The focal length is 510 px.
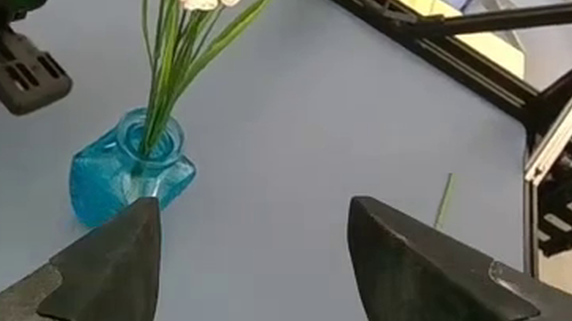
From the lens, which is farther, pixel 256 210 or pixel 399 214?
pixel 256 210

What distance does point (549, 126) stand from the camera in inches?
31.06

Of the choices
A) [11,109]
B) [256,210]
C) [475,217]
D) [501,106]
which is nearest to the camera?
[11,109]

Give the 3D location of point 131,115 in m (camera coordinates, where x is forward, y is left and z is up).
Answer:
(0.327, 0.103, 0.030)

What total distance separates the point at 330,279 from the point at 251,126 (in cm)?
17.5

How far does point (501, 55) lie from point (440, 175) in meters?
0.338

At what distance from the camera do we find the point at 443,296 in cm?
7.6

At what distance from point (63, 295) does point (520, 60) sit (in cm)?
95.5

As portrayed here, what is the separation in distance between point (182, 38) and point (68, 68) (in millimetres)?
250

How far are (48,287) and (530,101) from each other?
0.841 m

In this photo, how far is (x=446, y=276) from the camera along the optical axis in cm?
7.5

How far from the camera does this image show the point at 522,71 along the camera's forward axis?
2.893ft

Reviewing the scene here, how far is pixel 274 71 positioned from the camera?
2.012 feet

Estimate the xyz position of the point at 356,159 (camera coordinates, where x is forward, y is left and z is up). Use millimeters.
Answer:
(598, -77, 2)

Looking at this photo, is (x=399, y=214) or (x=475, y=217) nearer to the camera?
(x=399, y=214)

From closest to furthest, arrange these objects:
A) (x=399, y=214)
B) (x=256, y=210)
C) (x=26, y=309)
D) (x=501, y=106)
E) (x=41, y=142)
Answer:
1. (x=26, y=309)
2. (x=399, y=214)
3. (x=41, y=142)
4. (x=256, y=210)
5. (x=501, y=106)

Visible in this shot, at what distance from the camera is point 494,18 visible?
28.41 inches

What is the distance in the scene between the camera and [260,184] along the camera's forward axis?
0.511m

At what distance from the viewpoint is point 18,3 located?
31.9 cm

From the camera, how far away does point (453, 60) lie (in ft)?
2.591

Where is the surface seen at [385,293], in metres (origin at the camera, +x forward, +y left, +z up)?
(0.094, -0.017, -0.023)

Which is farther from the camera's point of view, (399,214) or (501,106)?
(501,106)

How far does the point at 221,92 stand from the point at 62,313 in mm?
505
